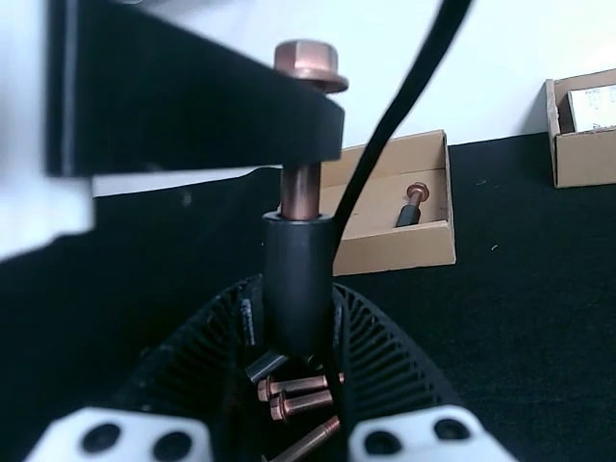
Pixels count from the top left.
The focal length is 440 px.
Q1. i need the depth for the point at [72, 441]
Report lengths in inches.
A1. 2.8 inches.

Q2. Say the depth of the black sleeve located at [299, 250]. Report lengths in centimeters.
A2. 11.1 centimeters.

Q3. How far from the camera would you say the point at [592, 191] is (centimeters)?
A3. 35.4 centimeters.

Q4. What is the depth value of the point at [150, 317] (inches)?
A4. 16.7 inches.

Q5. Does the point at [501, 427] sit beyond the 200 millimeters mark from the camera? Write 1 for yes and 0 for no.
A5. 1

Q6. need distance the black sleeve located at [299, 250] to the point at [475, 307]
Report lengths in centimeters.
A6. 23.7 centimeters.

